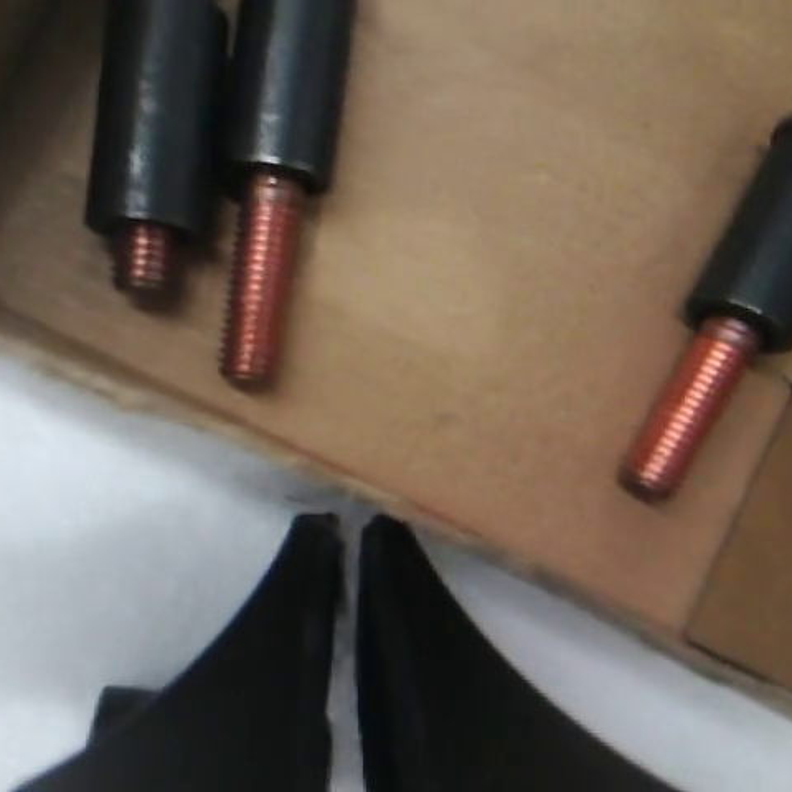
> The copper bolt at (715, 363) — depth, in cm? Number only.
13.4
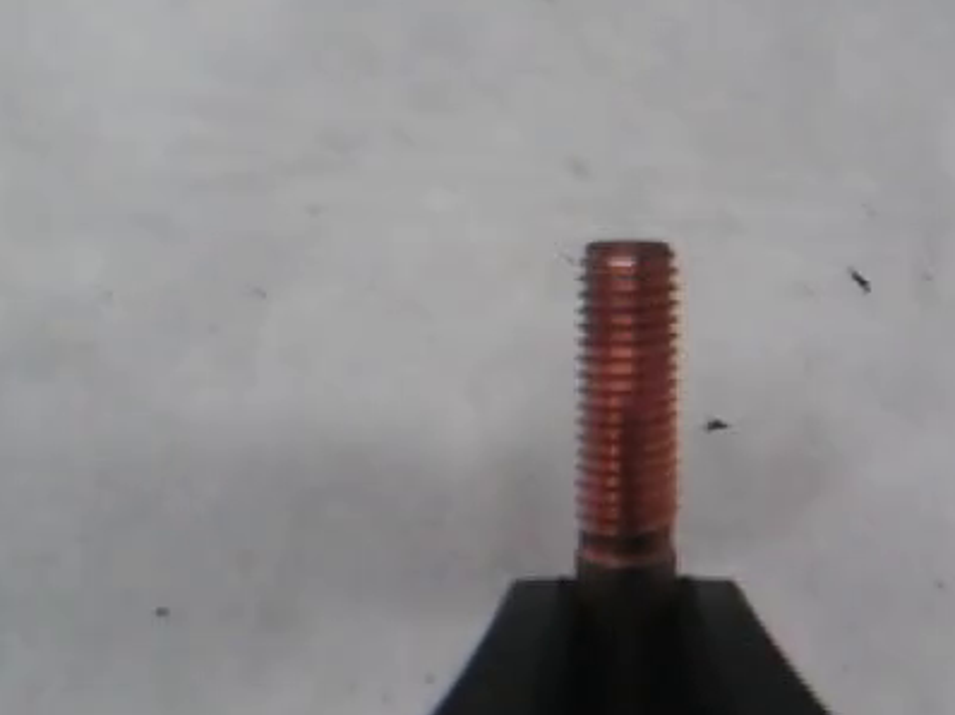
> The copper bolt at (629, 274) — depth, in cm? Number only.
10.4
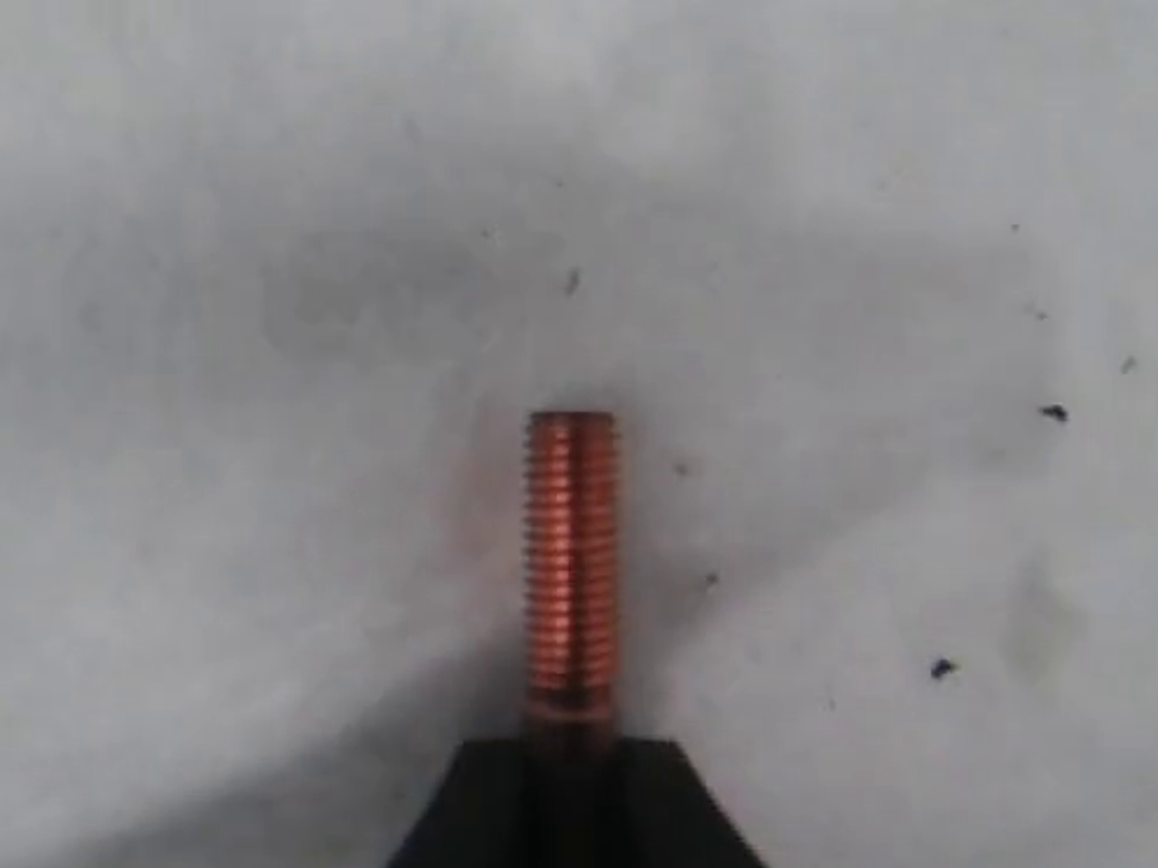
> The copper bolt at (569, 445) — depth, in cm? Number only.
11.1
